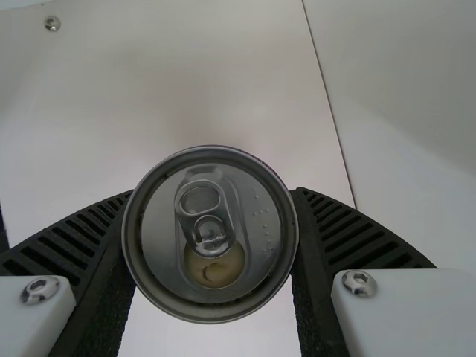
How wide must the gripper open to fit around the can? (Unit: cm) Leave out the unit.
5.3
please estimate depth for the can
(Unit: cm) Leave out the unit.
8.5
